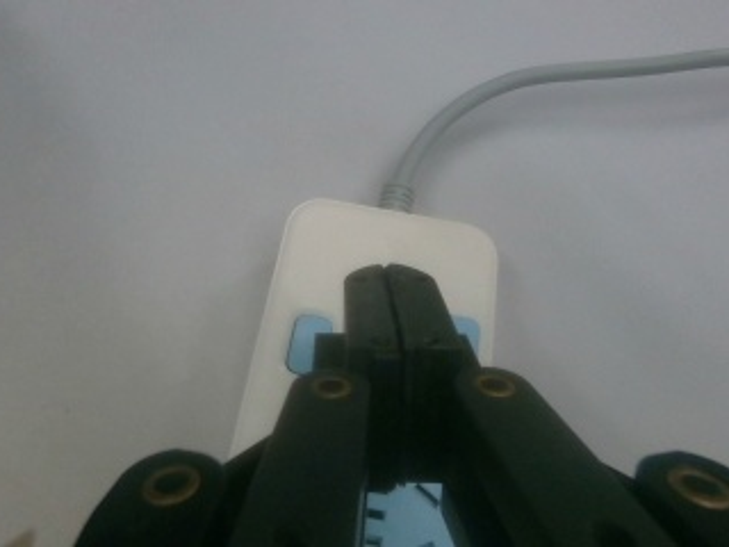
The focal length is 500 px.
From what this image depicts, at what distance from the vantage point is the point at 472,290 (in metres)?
0.156

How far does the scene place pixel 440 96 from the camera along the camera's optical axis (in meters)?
0.216

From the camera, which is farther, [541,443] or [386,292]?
[386,292]

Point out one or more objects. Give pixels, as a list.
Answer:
- strip (315, 343)

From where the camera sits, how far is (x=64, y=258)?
0.573 feet

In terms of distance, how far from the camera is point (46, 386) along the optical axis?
0.159 meters

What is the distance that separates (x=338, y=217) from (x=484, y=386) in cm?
9.5

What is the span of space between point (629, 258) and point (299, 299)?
0.134 m

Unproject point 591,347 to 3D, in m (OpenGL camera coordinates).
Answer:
(0.082, -0.027, -0.184)

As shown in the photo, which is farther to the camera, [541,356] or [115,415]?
[541,356]

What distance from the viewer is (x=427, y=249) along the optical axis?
159 mm

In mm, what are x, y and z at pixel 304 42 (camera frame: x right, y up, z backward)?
(-27, 104, -220)

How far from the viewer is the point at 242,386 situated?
0.165 metres

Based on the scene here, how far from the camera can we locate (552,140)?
0.704ft

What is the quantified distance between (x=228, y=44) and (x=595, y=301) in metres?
0.187

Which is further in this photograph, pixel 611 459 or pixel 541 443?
pixel 611 459

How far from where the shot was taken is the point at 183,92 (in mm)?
205

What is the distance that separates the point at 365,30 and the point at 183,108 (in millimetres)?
90
